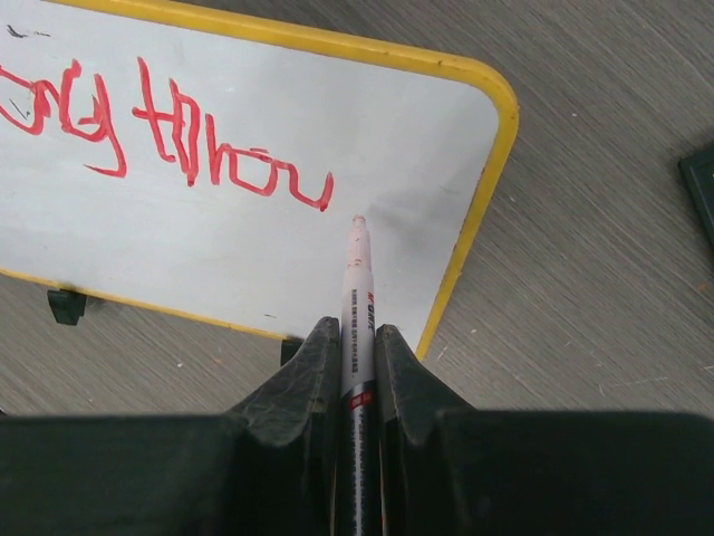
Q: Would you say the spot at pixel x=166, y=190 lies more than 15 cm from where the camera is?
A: yes
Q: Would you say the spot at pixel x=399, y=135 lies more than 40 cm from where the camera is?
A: no
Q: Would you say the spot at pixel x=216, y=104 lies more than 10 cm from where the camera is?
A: yes
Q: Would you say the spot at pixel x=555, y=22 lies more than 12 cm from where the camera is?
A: yes
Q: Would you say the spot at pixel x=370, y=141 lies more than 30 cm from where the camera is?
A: no
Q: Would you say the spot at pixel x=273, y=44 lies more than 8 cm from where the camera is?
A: yes
